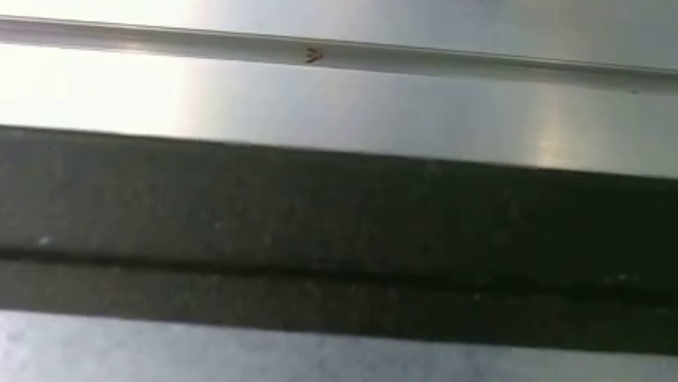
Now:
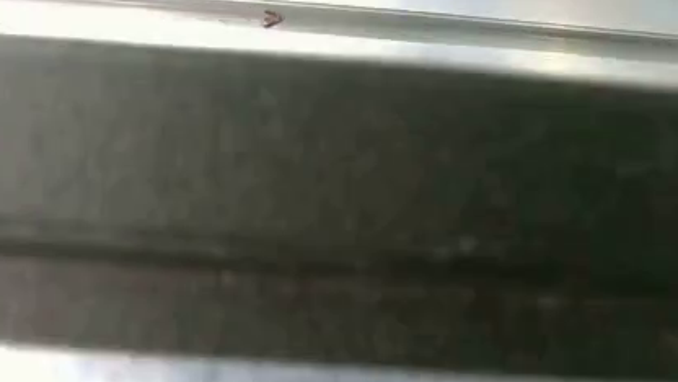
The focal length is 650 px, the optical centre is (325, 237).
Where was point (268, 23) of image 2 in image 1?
[310, 59]
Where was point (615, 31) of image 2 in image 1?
[628, 67]
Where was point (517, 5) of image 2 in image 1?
[538, 43]
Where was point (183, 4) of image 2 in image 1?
[233, 42]
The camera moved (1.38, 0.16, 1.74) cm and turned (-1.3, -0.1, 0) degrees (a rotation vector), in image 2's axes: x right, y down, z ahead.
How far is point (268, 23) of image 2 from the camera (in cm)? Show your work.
Same point in image 1: (310, 59)
Lens distortion: small
With the camera's turn undone = (310, 59) rotated by (1.3, 0.1, 0) degrees = (311, 43)
Shift in x = 311 - 268 = 43 px
Pixels from centre = 311 - 325 = -14 px
Depth = (focal length * move right - pixels from centre * move ahead) / shift = (650 * 1.38 - (-14) * 1.74) / 43 = (897 - (-24.36)) / 43 = 921.36 / 43 = 21.4 cm
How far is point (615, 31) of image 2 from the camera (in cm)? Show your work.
Same point in image 1: (628, 67)
Lens distortion: small
With the camera's turn undone = (628, 67) rotated by (1.3, 0.1, 0) degrees = (631, 51)
Shift in y = 51 - 31 = 20 px
Pixels from centre = 51 - 237 = -186 px
Depth = (focal length * move down - pixels from centre * move ahead) / shift = (650 * 0.16 - (-186) * 1.74) / 20 = (104 - (-323.64)) / 20 = 427.64 / 20 = 21.4 cm
